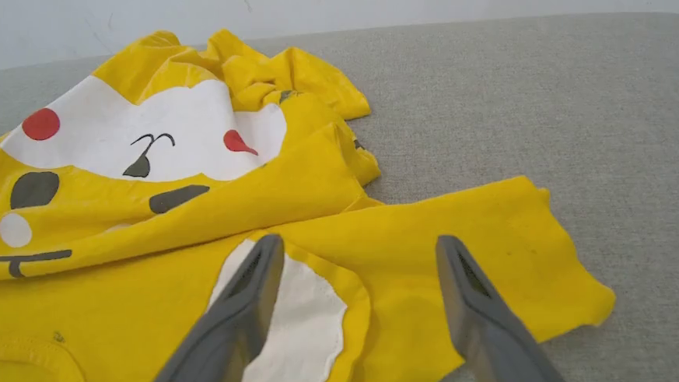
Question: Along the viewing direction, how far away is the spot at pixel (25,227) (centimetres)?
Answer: 21.0 centimetres

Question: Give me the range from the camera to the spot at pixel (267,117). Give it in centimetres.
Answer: 23.2 centimetres

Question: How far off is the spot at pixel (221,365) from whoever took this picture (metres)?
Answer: 0.070 metres

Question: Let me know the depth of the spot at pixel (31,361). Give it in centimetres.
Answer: 16.9 centimetres

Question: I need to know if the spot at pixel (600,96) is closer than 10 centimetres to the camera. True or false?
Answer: false

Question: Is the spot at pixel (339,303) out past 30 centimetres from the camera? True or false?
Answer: false

